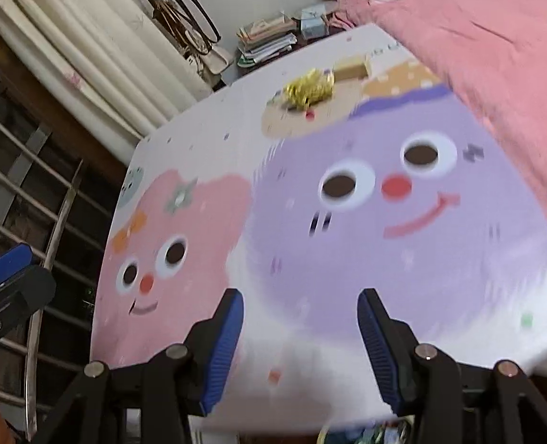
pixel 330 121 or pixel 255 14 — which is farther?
pixel 255 14

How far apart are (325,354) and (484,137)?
28.5 centimetres

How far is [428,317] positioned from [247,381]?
0.591 feet

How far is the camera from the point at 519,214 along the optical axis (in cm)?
19.8

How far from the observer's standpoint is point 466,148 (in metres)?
0.258

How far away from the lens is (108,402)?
6.0 cm

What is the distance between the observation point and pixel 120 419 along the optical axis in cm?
6.1

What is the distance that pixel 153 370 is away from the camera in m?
0.070

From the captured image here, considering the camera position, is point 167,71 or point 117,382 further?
point 167,71

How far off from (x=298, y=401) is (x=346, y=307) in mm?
98

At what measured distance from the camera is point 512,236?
194mm

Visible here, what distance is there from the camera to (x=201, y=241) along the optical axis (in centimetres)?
38.3

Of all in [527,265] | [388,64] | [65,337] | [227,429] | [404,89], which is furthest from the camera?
[65,337]

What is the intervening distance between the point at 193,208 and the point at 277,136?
166mm

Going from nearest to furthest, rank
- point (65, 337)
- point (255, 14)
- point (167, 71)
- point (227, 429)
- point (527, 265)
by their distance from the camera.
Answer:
point (527, 265) < point (227, 429) < point (65, 337) < point (167, 71) < point (255, 14)

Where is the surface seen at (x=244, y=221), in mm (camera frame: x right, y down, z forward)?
(-36, -1, 363)

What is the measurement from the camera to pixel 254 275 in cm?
31.4

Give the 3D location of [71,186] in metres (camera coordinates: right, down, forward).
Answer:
(-0.581, -0.097, 0.679)

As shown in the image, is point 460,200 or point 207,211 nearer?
point 460,200

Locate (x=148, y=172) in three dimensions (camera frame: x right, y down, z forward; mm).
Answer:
(-271, -105, 581)

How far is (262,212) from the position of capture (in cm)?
35.5

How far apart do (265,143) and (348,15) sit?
859 mm

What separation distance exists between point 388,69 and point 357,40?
15.0cm
